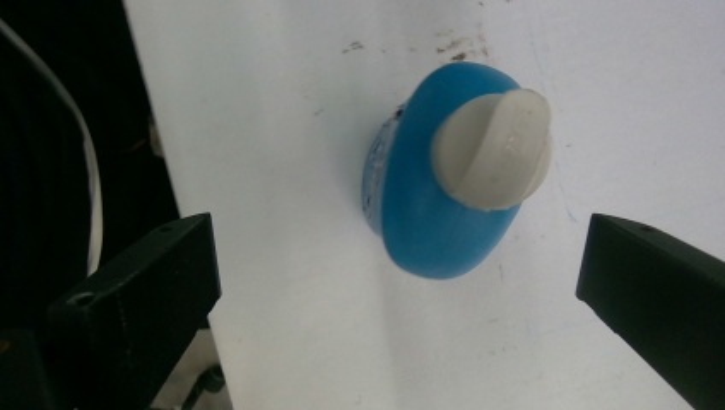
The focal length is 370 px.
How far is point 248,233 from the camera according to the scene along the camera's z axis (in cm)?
29.1

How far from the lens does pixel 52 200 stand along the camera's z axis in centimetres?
33.4

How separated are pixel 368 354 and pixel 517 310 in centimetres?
12.7

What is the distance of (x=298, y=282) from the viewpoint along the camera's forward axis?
11.61 inches

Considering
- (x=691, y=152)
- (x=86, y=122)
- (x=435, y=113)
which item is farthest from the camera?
(x=86, y=122)

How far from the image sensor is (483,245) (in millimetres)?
136

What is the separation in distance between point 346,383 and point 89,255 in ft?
0.912

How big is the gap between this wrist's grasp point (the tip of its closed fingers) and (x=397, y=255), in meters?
0.036

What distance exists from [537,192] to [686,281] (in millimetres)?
247

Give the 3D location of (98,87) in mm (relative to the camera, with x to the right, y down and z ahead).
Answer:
(-274, -121, 384)

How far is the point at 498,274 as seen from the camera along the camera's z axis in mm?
302

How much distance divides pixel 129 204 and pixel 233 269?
18.3 centimetres

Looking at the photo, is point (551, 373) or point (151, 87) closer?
point (151, 87)

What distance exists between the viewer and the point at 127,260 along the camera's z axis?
7.1 centimetres

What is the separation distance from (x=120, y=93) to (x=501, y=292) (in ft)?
1.400

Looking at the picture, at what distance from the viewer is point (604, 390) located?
1.023 feet

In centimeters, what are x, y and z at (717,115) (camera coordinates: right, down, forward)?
(28.8, -7.2, 30.0)

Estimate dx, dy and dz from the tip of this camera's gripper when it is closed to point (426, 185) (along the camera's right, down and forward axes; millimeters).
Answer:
(13, -13, 11)

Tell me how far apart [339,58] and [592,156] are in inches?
8.53

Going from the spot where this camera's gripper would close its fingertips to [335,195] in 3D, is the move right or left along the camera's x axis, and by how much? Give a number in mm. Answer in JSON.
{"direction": "left", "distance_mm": 29}

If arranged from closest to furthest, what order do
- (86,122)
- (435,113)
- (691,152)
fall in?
(435,113) < (691,152) < (86,122)

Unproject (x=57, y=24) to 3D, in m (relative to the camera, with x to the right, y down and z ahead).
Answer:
(-0.305, -0.180, 0.369)

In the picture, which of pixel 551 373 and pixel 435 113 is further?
pixel 551 373

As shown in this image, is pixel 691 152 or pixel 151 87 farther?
pixel 691 152

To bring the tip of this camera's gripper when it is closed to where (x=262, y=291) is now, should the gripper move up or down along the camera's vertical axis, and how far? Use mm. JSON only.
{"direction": "down", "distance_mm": 62}

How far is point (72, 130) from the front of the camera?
363 mm

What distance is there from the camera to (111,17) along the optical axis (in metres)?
0.384
